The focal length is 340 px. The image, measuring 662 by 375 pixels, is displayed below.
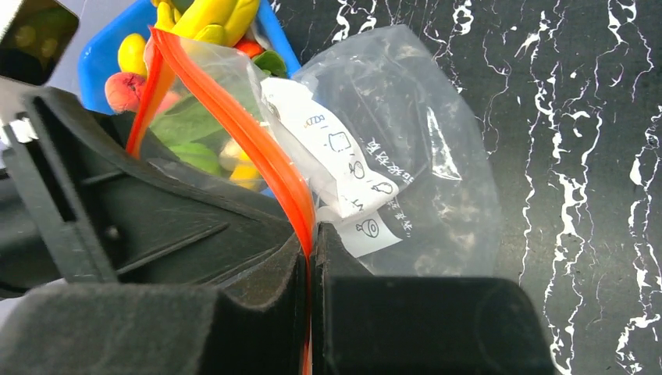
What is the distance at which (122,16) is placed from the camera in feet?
1.621

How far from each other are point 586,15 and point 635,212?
0.225 m

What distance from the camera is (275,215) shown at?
0.171 m

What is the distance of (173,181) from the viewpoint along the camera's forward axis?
0.490 ft

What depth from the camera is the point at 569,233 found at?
1.103 feet

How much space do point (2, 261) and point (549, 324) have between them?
0.674 feet

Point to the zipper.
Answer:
[234,125]

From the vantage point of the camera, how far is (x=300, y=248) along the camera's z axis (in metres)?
0.117

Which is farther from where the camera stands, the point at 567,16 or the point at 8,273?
the point at 567,16

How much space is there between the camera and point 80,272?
13.7 centimetres

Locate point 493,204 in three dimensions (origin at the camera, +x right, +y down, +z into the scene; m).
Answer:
(0.177, 0.015, 0.368)

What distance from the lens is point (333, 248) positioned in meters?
0.113

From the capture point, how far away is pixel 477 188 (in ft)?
1.242

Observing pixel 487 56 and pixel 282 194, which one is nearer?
pixel 282 194

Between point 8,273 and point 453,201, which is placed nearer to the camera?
point 8,273

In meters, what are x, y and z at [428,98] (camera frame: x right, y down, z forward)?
(0.118, -0.113, 0.412)

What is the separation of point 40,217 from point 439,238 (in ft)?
1.150

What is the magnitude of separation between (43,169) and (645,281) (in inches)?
17.65
